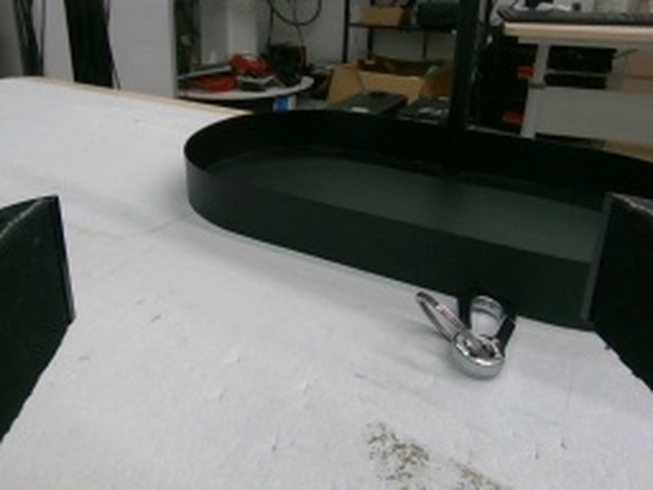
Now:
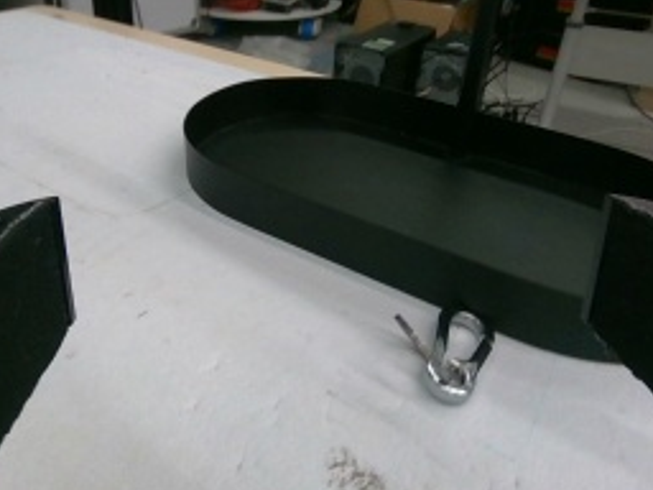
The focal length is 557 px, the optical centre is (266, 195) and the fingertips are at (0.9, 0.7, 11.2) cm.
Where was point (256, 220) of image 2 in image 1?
[263, 233]
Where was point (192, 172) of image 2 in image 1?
[195, 196]
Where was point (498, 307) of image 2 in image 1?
[515, 292]
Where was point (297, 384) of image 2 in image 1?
[323, 370]
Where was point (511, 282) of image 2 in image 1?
[526, 258]
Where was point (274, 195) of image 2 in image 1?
[282, 202]
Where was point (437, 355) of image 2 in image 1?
[465, 330]
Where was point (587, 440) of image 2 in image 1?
[626, 402]
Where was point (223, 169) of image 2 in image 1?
[229, 184]
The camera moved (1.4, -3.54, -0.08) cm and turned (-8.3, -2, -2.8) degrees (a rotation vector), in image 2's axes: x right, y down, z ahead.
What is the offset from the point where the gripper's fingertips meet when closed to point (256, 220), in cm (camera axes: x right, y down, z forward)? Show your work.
Same point in image 1: (263, 233)
Lens distortion: small
Corrected for the turn = (263, 233) rotated by (8.3, 2, 2.8) degrees = (283, 152)
Shift in y = 152 − 220 = -68 px
Pixels from centre = 152 − 195 = -43 px
Depth = (focal length × move down − pixels from centre × move ahead) ÷ shift = (557 × (-3.54) − (-43) × (-0.08)) ÷ (-68) = (-1971.78 − 3.44) ÷ (-68) = -1975.22 ÷ (-68) = 29.0 cm
Right of the camera = (x − centre x) × depth ÷ focal length = (256 − 266) × 29.0 ÷ 557 = -0.5 cm
Down from the camera = (y − centre y) × depth ÷ focal length = (220 − 195) × 29.0 ÷ 557 = 1.3 cm
Offset = (right, down, depth) − fingertips = (-0.5, 1.3, 29.0) − (0.9, 0.7, 11.2) = (-1.4, 0.6, 17.8) cm
Would closing now pinch that exact spot? no
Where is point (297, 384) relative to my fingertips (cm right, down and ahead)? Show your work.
Same point in image 1: (323, 370)
Lens distortion: small
Corrected for the turn = (323, 370) rotated by (8.3, 2, 2.8) degrees = (334, 288)
Shift in y = 288 − 384 = -96 px
Pixels from centre = 288 − 195 = 93 px
Depth = (focal length × move down − pixels from centre × move ahead) ÷ shift = (557 × (-3.54) − 93 × (-0.08)) ÷ (-96) = (-1971.78 − (-7.44)) ÷ (-96) = -1964.34 ÷ (-96) = 20.5 cm
Right of the camera = (x − centre x) × depth ÷ focal length = (297 − 266) × 20.5 ÷ 557 = 1.1 cm
Down from the camera = (y − centre y) × depth ÷ focal length = (384 − 195) × 20.5 ÷ 557 = 7.0 cm
Offset = (right, down, depth) − fingertips = (1.1, 7.0, 20.5) − (0.9, 0.7, 11.2) = (0.2, 6.3, 9.3) cm
Would closing now pinch that exact spot? no
